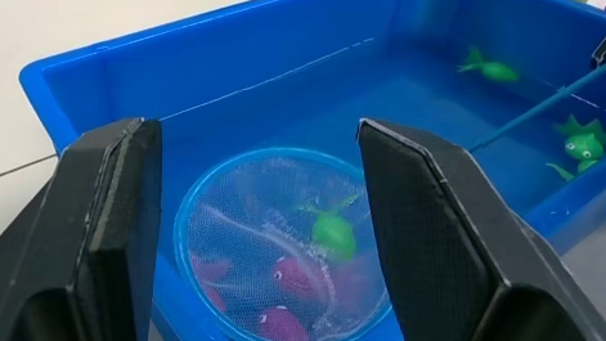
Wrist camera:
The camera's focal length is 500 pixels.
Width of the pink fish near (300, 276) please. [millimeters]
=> 21 mm.
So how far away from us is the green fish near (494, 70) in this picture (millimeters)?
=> 335 mm.
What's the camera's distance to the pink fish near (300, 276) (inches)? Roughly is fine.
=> 8 in.
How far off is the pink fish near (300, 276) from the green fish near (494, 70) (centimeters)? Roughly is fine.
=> 23 cm.
